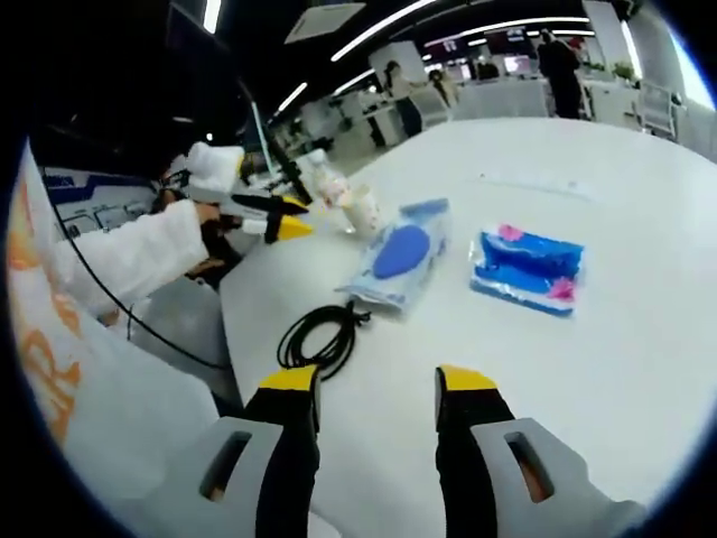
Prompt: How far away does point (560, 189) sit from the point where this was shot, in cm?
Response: 30.3 centimeters.

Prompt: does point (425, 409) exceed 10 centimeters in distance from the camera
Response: Yes.

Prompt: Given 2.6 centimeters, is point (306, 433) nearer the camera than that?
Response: No.

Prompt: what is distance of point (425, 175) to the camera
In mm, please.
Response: Roughly 554 millimeters.

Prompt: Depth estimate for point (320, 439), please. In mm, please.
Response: The depth is 185 millimeters.

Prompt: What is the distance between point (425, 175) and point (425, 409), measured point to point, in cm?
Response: Best guess: 51.8 centimeters.

